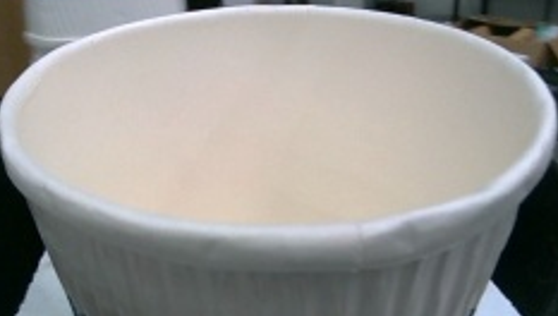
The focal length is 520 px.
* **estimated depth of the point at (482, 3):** 135 inches
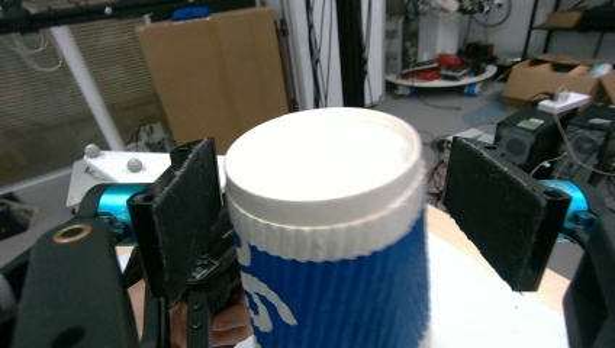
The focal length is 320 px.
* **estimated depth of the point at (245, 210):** 3 inches
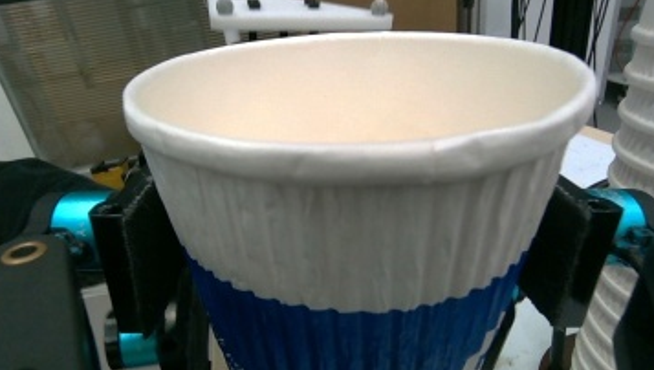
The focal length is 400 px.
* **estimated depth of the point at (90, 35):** 75 inches
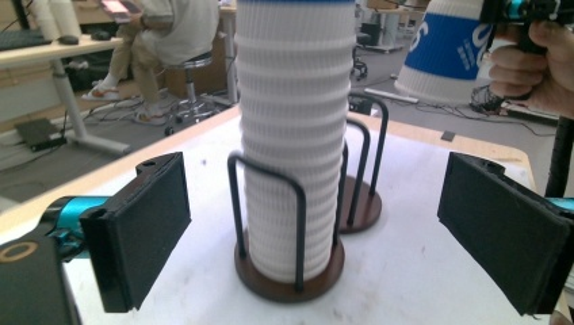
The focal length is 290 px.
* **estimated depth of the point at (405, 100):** 104 inches
